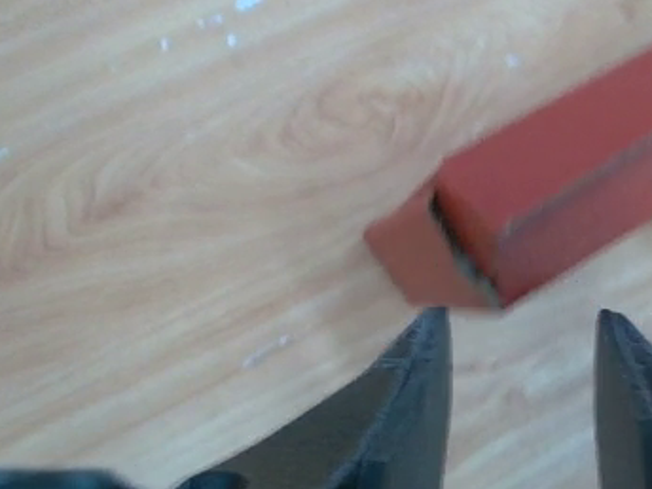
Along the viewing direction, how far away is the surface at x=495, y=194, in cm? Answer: 13.3
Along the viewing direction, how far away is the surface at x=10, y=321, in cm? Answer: 22.8
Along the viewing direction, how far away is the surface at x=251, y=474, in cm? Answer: 8.0
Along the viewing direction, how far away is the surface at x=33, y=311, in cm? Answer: 22.9
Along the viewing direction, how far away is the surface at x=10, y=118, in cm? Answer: 24.2
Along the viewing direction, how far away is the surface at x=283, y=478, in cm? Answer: 7.8
